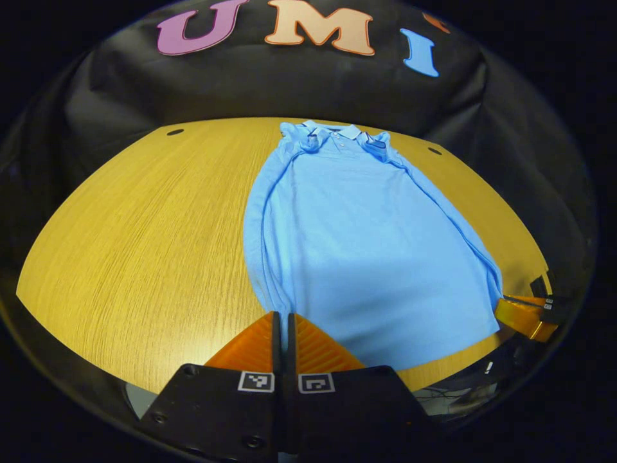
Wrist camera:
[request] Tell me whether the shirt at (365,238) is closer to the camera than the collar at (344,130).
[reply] yes
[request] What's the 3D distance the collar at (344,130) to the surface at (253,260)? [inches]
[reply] I get 18 inches.
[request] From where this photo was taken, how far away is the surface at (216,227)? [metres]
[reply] Approximately 0.21 metres.
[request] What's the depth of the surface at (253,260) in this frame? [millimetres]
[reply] Looks like 183 millimetres.
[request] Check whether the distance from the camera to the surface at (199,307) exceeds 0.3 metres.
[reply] no
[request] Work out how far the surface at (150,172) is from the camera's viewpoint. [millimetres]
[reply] It's about 278 millimetres away.
